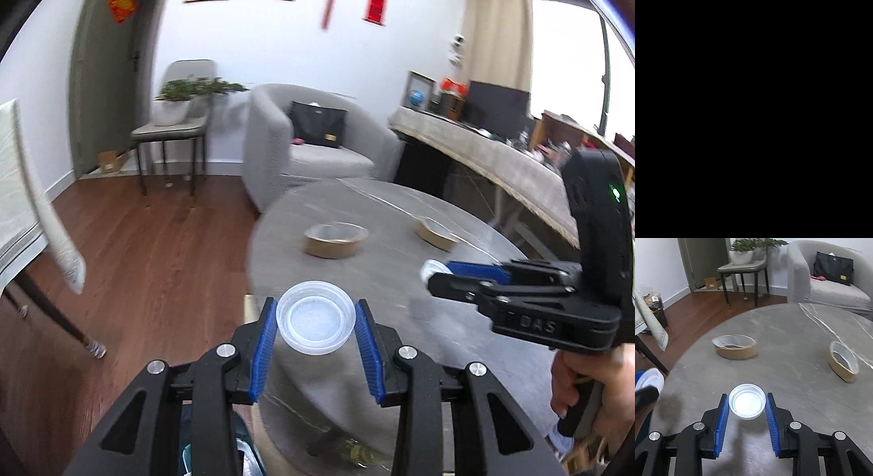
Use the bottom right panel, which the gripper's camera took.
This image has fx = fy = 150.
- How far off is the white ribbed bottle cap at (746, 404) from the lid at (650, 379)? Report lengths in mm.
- around 108 millimetres
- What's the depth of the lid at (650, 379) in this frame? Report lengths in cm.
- around 13.5 centimetres
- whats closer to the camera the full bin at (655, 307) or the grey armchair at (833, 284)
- the grey armchair
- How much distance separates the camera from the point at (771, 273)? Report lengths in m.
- around 1.467 metres
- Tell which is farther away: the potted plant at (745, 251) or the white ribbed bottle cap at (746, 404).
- the potted plant
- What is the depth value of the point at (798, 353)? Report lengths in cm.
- around 21.5 centimetres
